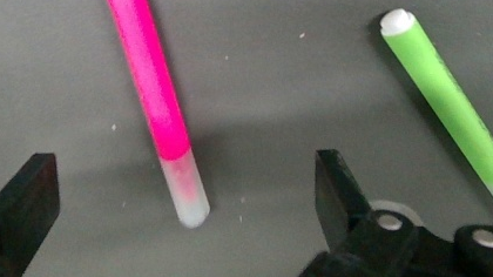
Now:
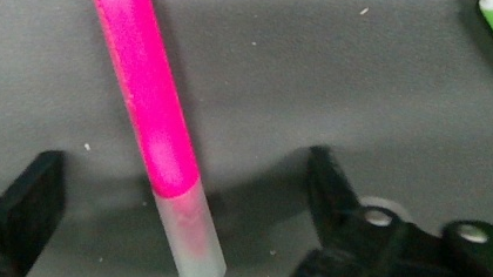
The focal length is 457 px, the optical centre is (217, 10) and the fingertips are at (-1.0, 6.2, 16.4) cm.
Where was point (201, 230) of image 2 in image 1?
[192, 182]
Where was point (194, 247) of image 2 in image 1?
[187, 193]
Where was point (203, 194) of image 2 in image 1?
[193, 157]
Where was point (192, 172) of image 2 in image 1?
[185, 144]
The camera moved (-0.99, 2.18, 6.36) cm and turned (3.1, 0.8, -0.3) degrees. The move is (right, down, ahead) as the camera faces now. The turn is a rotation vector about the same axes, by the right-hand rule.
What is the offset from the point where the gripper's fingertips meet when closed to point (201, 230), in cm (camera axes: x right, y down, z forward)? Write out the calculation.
In image 1: (192, 182)
Lens distortion: small
Corrected for the turn = (192, 182) rotated by (-3.1, -0.8, 0.3) degrees = (184, 211)
Disparity in y = 211 - 230 = -19 px
Pixels from centre = 211 - 10 = 201 px
Depth = (focal length * move down - pixels from centre * move ahead) / disparity = (457 * 2.18 - 201 * 6.36) / (-19) = (996.26 - 1278.36) / (-19) = -282.1 / (-19) = 14.8 cm
Right of the camera = (x - centre x) * depth / focal length = (201 - 217) * 14.8 / 457 = -0.5 cm
Down from the camera = (y - centre y) * depth / focal length = (230 - 10) * 14.8 / 457 = 7.1 cm
Offset = (right, down, depth) - fingertips = (-0.5, 7.1, 14.8) - (-1.0, 6.2, 16.4) = (0.5, 0.9, -1.6) cm
Between the fingers? yes
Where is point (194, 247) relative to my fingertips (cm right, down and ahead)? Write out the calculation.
In image 1: (187, 193)
Lens distortion: small
Corrected for the turn = (187, 193) rotated by (-3.1, -0.8, 0.3) degrees = (179, 222)
Disparity in y = 222 - 247 = -25 px
Pixels from centre = 222 - 10 = 212 px
Depth = (focal length * move down - pixels from centre * move ahead) / disparity = (457 * 2.18 - 212 * 6.36) / (-25) = (996.26 - 1348.32) / (-25) = -352.06 / (-25) = 14.1 cm
Right of the camera = (x - centre x) * depth / focal length = (194 - 217) * 14.1 / 457 = -0.7 cm
Down from the camera = (y - centre y) * depth / focal length = (247 - 10) * 14.1 / 457 = 7.3 cm
Offset = (right, down, depth) - fingertips = (-0.7, 7.3, 14.1) - (-1.0, 6.2, 16.4) = (0.3, 1.1, -2.3) cm
Between the fingers? yes
